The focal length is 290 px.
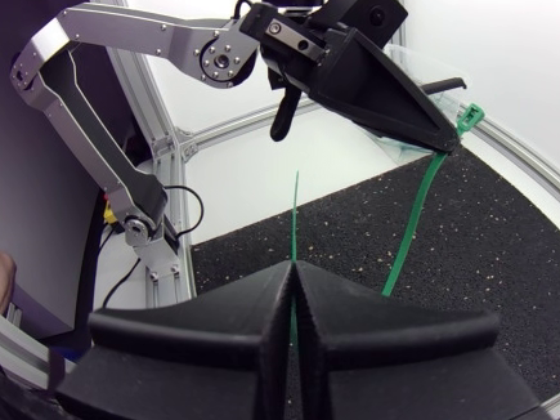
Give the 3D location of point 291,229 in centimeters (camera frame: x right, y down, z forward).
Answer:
(1.9, 3.3, 48.5)

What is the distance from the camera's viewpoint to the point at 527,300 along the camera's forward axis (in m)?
0.284

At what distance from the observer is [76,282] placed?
4.967 feet

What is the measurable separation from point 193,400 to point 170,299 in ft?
1.366

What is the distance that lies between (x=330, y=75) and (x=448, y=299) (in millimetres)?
333

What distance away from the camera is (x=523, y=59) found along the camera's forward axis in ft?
1.229

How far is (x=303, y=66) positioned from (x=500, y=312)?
38.2 cm

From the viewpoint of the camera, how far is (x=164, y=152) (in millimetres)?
720

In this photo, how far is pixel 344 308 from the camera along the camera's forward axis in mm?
57

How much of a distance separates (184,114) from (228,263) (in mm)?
464

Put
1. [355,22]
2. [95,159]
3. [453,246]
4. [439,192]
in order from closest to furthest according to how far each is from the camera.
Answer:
[355,22] < [95,159] < [453,246] < [439,192]

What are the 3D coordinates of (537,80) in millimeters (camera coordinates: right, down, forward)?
(506, -247, 365)

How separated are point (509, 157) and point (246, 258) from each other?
0.582 metres

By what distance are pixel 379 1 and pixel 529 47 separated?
486 mm

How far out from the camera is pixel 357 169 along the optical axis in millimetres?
574

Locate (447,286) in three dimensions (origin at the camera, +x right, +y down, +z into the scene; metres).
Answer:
(0.227, 0.109, 0.345)

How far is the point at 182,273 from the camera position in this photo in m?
0.436

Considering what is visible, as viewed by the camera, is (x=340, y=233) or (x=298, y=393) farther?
(x=340, y=233)

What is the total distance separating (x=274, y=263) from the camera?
44.7 centimetres

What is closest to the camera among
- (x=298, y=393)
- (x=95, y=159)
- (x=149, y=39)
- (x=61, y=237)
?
(x=149, y=39)

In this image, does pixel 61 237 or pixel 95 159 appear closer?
pixel 95 159

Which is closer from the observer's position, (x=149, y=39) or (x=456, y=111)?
(x=149, y=39)

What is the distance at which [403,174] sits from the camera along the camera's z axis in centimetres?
51.5
